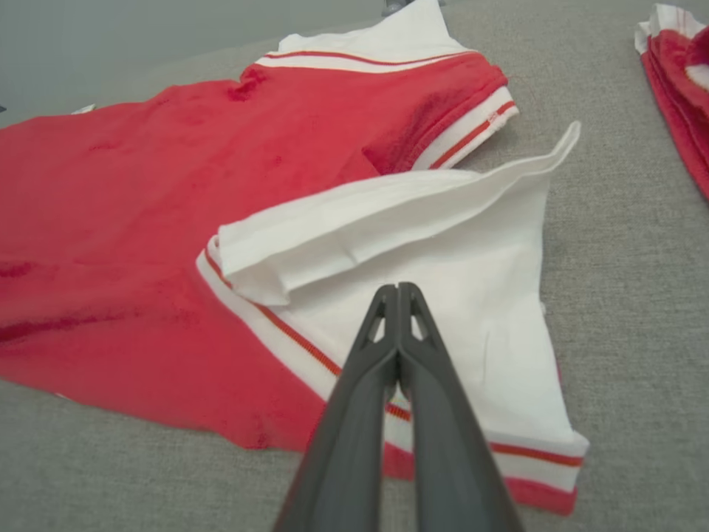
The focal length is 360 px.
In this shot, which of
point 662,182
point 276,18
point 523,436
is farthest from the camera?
point 276,18

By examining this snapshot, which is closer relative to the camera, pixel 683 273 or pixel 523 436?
pixel 523 436

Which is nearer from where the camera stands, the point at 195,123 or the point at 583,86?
the point at 583,86

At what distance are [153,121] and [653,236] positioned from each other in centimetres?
32.0

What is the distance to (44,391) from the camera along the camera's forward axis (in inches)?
7.28

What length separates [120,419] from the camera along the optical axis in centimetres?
16.5

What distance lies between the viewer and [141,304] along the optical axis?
17.9 cm

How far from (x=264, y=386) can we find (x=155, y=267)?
0.301 ft

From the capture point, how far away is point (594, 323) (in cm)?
12.9

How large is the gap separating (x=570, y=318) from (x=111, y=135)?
1.094 ft

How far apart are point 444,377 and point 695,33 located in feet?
0.827

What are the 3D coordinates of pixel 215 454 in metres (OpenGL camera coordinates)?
(-0.054, -0.074, -0.147)

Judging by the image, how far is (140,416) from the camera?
0.522 feet

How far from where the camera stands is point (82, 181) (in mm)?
266

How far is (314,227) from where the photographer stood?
0.119 metres

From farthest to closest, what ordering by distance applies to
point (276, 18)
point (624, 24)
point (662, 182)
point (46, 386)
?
point (276, 18), point (624, 24), point (46, 386), point (662, 182)

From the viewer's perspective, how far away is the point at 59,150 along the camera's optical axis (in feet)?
0.992

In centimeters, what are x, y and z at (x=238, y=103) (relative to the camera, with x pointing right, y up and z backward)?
(-8.4, 11.9, -27.2)

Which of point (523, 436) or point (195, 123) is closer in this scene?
point (523, 436)

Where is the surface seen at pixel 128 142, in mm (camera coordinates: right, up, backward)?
(-167, 92, -280)

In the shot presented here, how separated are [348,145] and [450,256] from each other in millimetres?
106

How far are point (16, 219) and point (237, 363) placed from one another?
23.3 cm

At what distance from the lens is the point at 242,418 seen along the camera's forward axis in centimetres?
13.7
